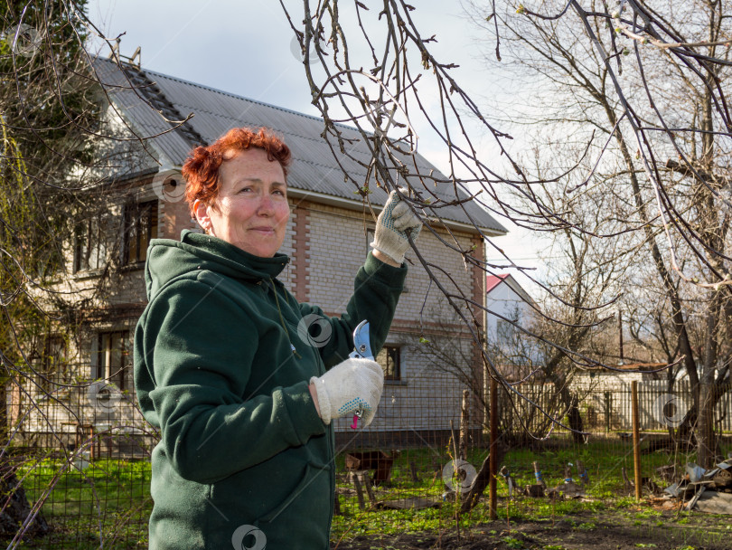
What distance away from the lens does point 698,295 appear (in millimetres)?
8172

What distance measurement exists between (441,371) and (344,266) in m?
3.16

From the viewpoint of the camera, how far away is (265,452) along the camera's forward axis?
165 cm

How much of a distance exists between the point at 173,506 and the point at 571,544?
17.1 ft

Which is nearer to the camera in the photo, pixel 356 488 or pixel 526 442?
pixel 356 488

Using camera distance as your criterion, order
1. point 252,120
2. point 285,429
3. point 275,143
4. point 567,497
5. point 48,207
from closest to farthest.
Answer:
1. point 285,429
2. point 275,143
3. point 567,497
4. point 48,207
5. point 252,120

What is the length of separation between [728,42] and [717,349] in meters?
10.9

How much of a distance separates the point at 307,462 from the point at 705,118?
8.79 metres

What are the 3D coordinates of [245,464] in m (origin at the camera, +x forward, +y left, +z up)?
(1.66, 0.28, -0.45)

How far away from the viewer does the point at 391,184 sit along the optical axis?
2.06 meters

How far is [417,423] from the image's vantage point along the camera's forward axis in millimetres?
7598

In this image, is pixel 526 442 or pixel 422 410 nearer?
pixel 422 410

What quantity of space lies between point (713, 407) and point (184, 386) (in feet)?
33.8

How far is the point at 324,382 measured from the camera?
171 centimetres

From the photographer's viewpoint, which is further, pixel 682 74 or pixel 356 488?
pixel 682 74

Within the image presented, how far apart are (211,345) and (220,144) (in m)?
0.70

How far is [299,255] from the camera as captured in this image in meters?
14.9

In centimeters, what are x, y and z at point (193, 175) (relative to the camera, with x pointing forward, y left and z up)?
(217, 53, 30)

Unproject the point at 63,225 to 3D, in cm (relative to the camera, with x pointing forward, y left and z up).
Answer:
(1273, 546, 89)

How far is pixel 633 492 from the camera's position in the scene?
9312 millimetres

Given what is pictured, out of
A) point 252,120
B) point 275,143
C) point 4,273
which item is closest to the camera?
point 275,143

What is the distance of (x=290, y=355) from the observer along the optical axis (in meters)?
2.04

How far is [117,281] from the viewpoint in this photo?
1416cm
